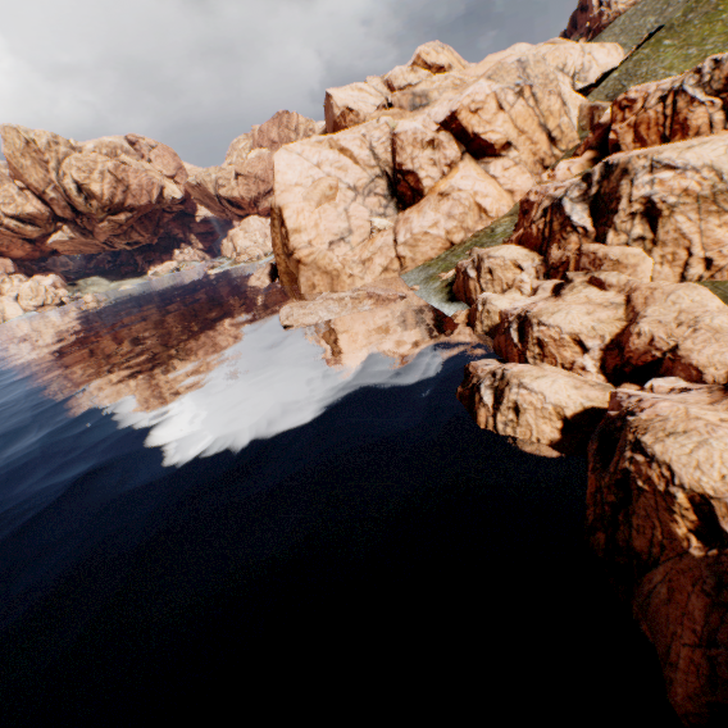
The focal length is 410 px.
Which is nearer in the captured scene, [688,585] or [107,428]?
[688,585]

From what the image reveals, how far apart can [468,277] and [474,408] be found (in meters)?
16.7

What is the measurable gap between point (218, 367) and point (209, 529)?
20717 mm

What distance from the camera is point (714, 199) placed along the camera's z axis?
69.6 ft

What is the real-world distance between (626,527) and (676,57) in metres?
78.3

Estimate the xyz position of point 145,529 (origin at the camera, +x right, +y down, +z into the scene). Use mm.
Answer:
(-9388, 7104, 17821)

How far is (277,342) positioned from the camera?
3818cm

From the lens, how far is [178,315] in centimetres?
6174

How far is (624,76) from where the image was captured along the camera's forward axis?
62885mm

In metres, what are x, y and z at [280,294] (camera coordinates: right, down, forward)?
(-12.24, -10.28, 59.59)

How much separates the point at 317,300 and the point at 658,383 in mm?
31764

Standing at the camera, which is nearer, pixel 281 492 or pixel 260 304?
pixel 281 492

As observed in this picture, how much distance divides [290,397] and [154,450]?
842cm

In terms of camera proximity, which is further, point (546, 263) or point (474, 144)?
point (474, 144)

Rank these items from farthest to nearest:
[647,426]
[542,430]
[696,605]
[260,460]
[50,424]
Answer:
[50,424] → [260,460] → [542,430] → [647,426] → [696,605]

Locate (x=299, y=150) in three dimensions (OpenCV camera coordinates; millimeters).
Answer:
(-9472, -31345, 59287)

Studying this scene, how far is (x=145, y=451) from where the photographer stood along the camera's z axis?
24.4 meters

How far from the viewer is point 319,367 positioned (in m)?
30.2

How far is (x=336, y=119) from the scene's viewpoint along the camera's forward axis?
68304 millimetres

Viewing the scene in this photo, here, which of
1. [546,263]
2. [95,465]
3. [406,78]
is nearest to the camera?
[95,465]

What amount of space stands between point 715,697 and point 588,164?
5702 centimetres

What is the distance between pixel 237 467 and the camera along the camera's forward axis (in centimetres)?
2061

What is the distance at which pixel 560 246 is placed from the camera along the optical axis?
2745 cm
